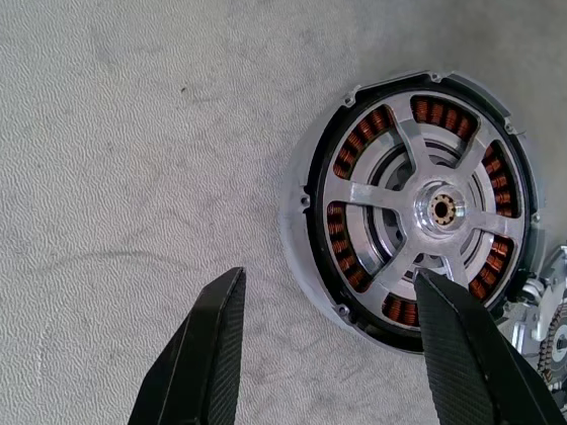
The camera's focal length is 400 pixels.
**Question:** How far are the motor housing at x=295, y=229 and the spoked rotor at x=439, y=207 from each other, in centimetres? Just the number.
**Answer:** 5.0

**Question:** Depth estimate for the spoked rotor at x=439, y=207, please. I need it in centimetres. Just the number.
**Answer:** 13.2

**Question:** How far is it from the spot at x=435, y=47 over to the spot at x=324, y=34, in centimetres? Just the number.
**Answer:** 5.1

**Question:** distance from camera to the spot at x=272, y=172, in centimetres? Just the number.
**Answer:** 14.2

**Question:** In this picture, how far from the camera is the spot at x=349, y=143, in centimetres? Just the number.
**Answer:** 12.6

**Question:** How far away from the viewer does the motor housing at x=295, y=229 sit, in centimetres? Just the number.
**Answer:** 12.2

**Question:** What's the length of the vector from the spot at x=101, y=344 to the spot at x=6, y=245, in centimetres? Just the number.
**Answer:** 4.0

